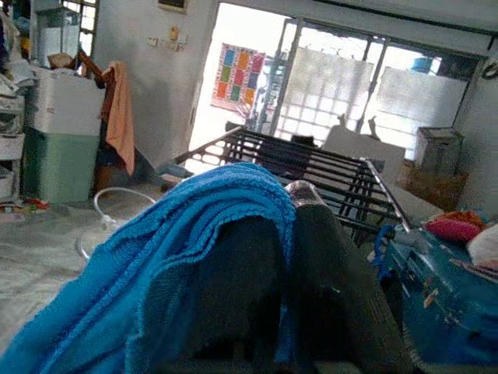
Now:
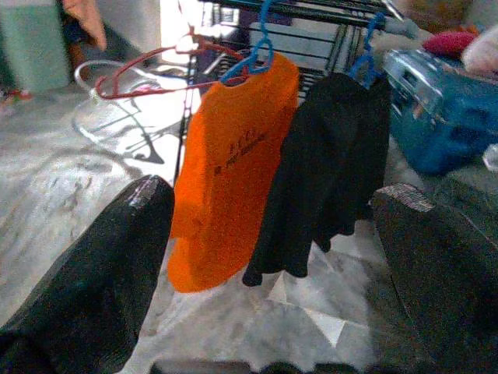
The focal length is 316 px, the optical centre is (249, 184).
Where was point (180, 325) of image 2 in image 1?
out of view
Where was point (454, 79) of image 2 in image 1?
[464, 277]
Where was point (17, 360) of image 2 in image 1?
on the gripper
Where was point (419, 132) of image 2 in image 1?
[431, 325]
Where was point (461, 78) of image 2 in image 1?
[472, 276]
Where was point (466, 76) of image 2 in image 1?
[475, 274]
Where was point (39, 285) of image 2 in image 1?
on the gripper
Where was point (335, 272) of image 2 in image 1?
out of view
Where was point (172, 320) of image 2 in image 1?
out of view
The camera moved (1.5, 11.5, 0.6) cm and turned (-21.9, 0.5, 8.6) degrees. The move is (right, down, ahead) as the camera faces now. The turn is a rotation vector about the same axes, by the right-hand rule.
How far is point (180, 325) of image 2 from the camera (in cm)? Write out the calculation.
Match in image 1: out of view, so can't triangulate
Estimated depth ~ 89.0 cm
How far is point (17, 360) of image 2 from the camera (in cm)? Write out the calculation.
Match in image 1: it moves with the camera, so can't triangulate
Estimated depth ~ 6.3 cm
